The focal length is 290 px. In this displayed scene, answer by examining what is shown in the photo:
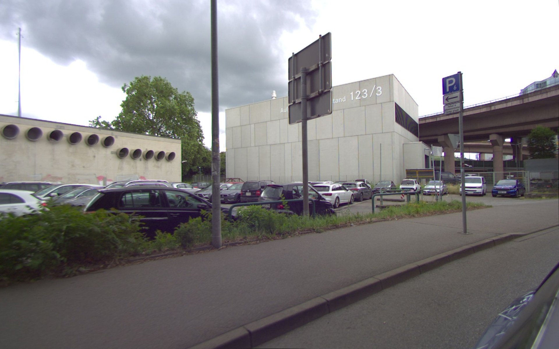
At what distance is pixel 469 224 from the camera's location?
790cm

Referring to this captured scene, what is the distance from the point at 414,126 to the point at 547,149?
26.0m

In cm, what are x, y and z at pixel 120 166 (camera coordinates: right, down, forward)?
(-1640, -50, 3061)

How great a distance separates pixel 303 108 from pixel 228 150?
54.1 metres

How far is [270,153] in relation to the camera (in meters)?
54.5

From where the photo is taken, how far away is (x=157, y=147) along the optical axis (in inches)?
1354

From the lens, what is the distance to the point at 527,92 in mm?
40840

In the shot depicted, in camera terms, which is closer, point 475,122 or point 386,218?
point 386,218

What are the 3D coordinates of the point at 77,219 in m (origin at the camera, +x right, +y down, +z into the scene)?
(-2.97, 0.69, 4.32)

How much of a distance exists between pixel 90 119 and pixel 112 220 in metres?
49.2

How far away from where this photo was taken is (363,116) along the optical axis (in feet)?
146

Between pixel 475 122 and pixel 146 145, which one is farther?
pixel 475 122

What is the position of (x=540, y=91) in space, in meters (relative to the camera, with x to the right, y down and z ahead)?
(35.36, -10.28, 38.64)

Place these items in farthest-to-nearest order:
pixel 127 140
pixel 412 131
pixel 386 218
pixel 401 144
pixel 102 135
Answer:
pixel 412 131 → pixel 401 144 → pixel 127 140 → pixel 102 135 → pixel 386 218

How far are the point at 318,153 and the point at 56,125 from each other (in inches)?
1393

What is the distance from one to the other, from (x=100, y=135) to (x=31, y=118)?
564cm

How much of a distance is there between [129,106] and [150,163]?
18197 millimetres

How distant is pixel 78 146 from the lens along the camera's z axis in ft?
89.4

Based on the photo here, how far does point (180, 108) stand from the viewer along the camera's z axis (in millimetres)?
47449

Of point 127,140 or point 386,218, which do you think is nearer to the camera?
point 386,218

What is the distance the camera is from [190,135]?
160ft

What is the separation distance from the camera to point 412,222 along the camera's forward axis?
8.00 m

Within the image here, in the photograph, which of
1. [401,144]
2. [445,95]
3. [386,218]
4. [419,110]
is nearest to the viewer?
[445,95]
